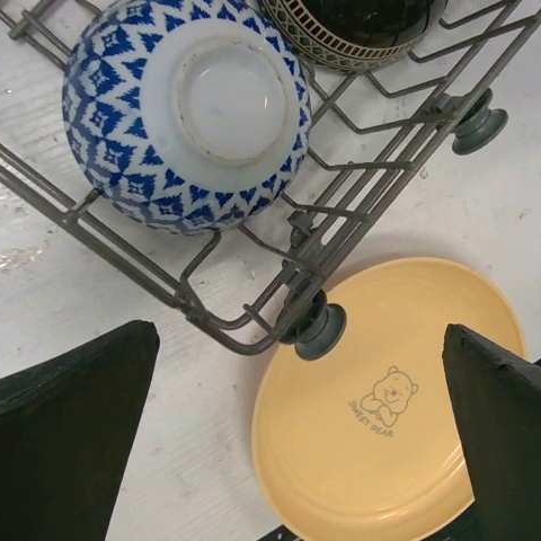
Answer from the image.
Question: Of the two sideways gaps around the blue-white bowl at (186, 102), is the gap to the left border the smaller one?
Answer: yes

Question: With 12 o'clock as straight ahead, which is closer to the direction of the blue-white bowl at (186, 102) for a viewer at the camera looking where it looks: 9 o'clock or 3 o'clock?
Answer: 9 o'clock

Question: Which image direction, right or left, takes a centred tool toward the tan plate at (355, 444)?
Answer: right

Question: Splitting the photo down the middle, which half would be safe to throw away if the part of the tan plate at (355, 444) is needed, left or right?
Answer: left

